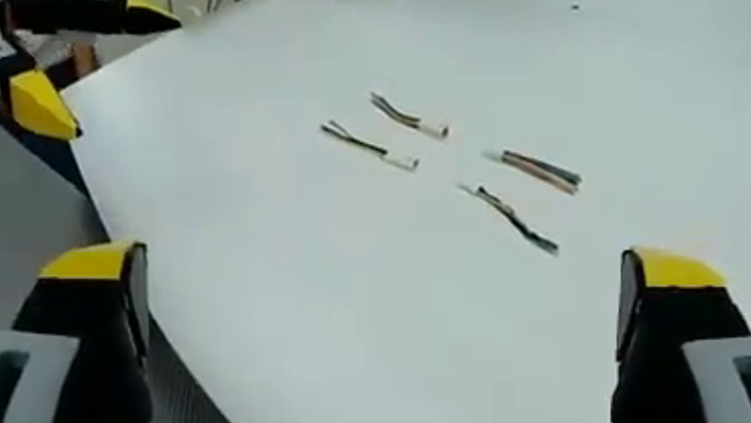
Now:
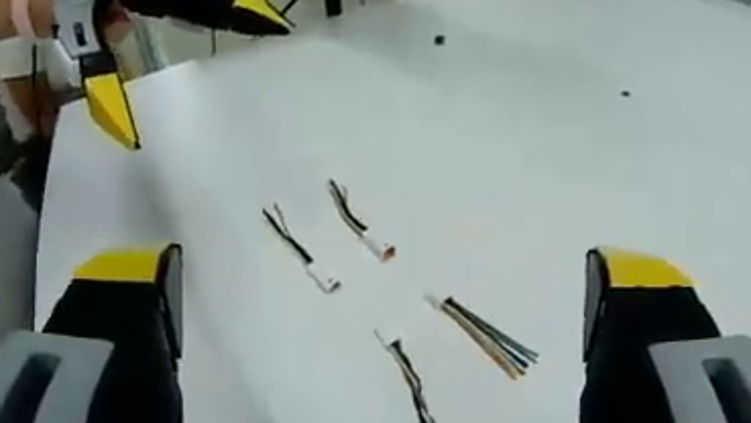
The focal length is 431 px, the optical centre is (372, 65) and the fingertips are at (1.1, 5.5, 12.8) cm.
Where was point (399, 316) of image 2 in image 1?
[474, 171]
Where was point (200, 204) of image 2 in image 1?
[254, 133]
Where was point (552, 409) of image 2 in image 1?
[605, 211]
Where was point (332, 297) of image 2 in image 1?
[415, 172]
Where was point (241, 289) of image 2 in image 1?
[333, 186]
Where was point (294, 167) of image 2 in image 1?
[329, 90]
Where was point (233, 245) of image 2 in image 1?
[303, 157]
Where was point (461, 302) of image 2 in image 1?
[515, 152]
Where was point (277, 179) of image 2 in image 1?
[321, 102]
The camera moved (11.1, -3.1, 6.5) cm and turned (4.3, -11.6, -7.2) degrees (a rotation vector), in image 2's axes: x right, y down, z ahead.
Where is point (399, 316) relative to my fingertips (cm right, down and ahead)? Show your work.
Same point in image 1: (474, 171)
Lens distortion: significant, but it mostly cancels in the depth
With the camera's turn undone = (474, 171) rotated by (-4.3, 11.6, 7.2) degrees = (558, 234)
Disparity in x = 558 − 399 = 159 px
Pixels from centre = 558 − 372 = 186 px
Depth = (focal length × move right − pixels from centre × move ahead) / disparity = (431 × 11.1 − 186 × 6.5) / 159 = (4784.1 − 1209) / 159 = 3575.1 / 159 = 22.5 cm
Right of the camera ≈ 1.6 cm
Down from the camera ≈ 15.0 cm
Offset = (right, down, depth) − fingertips = (1.6, 15.0, 22.5) − (1.1, 5.5, 12.8) = (0.5, 9.5, 9.7) cm
Between the fingers? no
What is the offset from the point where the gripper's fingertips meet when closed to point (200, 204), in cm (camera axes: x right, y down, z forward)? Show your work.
Same point in image 1: (254, 133)
Lens distortion: too large to triangulate
Depth ≈ 33.3 cm
Right of the camera ≈ -14.7 cm
Down from the camera ≈ 11.9 cm
Offset = (right, down, depth) − fingertips = (-14.7, 11.9, 33.3) − (1.1, 5.5, 12.8) = (-15.8, 6.4, 20.5) cm
Between the fingers? no
